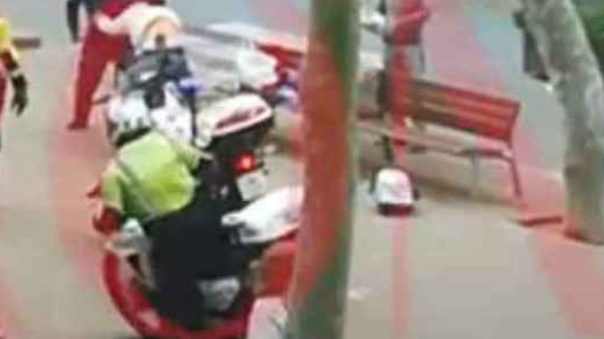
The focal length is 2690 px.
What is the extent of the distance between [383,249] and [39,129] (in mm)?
5416

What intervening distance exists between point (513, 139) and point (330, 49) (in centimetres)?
1213

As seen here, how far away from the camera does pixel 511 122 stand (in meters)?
20.6

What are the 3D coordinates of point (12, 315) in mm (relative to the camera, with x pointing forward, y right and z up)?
(16809, -1820, -917)

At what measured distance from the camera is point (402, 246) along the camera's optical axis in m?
18.8

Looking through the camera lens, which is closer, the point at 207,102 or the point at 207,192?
the point at 207,192

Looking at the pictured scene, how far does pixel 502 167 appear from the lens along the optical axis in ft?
70.2

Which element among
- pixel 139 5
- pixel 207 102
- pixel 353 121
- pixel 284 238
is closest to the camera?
pixel 353 121

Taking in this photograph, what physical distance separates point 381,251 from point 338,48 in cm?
864

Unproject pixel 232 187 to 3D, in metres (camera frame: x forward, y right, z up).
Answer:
(15.37, -0.40, -0.11)

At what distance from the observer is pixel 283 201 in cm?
1509

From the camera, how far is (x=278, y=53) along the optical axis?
2316 cm

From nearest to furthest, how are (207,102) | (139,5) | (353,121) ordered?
(353,121)
(207,102)
(139,5)

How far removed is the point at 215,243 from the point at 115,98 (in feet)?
19.4

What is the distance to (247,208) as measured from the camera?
1517 centimetres

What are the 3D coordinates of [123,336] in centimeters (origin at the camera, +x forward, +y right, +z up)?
(1626, -108, -101)

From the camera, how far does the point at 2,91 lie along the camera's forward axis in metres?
19.9

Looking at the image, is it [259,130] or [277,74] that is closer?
[259,130]

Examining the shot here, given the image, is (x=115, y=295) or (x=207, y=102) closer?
(x=115, y=295)

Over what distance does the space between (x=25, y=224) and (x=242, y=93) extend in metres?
1.98

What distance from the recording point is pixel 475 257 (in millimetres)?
18452

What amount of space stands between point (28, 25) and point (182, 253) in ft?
48.6

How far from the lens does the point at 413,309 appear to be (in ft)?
55.9
